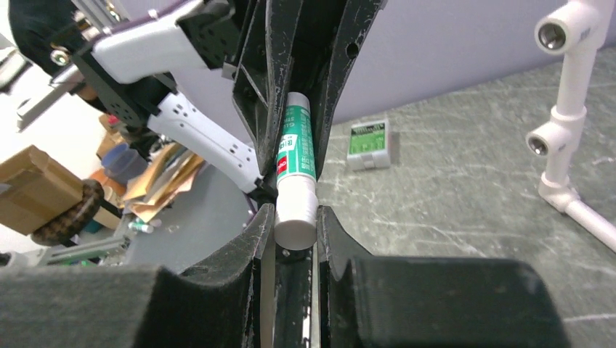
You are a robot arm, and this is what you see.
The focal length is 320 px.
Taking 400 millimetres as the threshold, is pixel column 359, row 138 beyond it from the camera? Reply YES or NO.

YES

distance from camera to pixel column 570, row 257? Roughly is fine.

430 millimetres

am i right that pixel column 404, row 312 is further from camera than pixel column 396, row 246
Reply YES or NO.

NO

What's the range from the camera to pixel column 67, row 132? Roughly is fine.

2581 millimetres

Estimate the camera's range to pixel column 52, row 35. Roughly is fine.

1222 millimetres

